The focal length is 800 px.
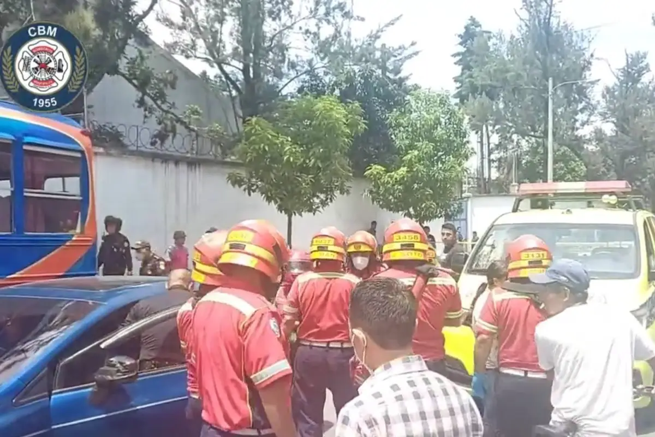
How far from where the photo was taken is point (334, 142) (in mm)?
16125

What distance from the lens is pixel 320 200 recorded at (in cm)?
1722

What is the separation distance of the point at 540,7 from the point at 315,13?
1342 centimetres

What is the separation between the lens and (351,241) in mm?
7008

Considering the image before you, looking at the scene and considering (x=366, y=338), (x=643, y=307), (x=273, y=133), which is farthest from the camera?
(x=273, y=133)

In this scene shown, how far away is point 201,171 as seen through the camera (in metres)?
17.5

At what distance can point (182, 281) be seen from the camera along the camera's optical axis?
195 inches

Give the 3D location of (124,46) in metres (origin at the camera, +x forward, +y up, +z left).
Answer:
(17.05, 3.67, 4.34)

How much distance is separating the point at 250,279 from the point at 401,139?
19.6m

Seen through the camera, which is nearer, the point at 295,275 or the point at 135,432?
the point at 135,432

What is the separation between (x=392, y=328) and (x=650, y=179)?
35.0 meters

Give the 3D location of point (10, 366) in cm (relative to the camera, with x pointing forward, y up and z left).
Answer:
(398, -74, 158)

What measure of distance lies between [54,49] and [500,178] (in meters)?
31.6

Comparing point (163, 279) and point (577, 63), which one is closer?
point (163, 279)

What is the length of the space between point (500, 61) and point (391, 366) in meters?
35.6

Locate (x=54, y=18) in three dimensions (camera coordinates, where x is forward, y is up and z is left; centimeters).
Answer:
(1403, 350, 479)

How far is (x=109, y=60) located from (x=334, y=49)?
8.88 m

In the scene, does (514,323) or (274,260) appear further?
(514,323)

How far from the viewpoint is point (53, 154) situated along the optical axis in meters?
8.67

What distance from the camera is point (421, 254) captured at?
538 centimetres

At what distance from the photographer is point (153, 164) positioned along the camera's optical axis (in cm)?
1602

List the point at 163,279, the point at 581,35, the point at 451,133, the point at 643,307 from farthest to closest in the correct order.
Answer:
the point at 581,35 → the point at 451,133 → the point at 643,307 → the point at 163,279

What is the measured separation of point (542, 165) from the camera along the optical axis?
111 feet
